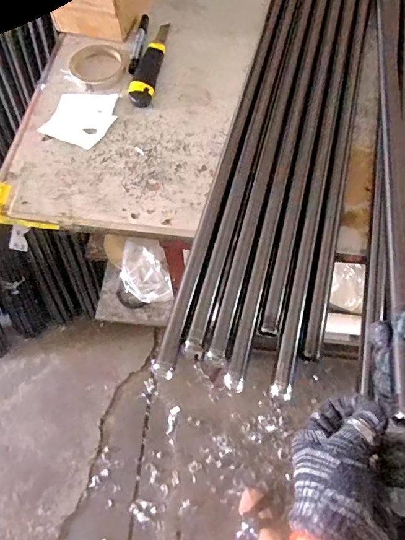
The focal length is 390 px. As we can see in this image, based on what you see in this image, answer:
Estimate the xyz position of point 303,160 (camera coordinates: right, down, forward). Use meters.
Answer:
(0.140, -0.152, 0.544)

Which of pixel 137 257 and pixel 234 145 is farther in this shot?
pixel 137 257

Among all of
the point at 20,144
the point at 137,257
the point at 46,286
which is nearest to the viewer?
the point at 20,144

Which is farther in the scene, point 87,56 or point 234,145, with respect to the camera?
point 87,56

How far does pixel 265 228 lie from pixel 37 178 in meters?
0.329

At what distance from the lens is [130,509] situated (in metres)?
1.103

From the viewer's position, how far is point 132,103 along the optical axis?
0.614m

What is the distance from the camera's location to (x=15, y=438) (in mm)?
1207

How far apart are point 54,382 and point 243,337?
1004mm

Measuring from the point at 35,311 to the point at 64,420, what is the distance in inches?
13.94

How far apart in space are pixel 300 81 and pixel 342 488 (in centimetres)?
56.0

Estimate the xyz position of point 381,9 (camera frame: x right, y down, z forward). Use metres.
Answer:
(0.304, -0.443, 0.665)

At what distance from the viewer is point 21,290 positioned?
3.875ft

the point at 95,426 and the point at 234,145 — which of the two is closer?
the point at 234,145

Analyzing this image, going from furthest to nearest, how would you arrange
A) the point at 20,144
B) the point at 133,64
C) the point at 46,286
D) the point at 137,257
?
1. the point at 46,286
2. the point at 137,257
3. the point at 133,64
4. the point at 20,144

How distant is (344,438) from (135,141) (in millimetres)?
479

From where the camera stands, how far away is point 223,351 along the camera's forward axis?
0.436 m

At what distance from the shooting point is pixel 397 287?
0.366 m

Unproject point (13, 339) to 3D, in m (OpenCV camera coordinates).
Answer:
(-0.611, 0.223, 1.263)

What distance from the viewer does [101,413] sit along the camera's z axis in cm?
121.7

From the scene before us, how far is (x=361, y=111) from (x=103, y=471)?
1.134m

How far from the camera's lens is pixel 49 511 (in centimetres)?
111.3

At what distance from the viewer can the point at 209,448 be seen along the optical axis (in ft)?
3.862
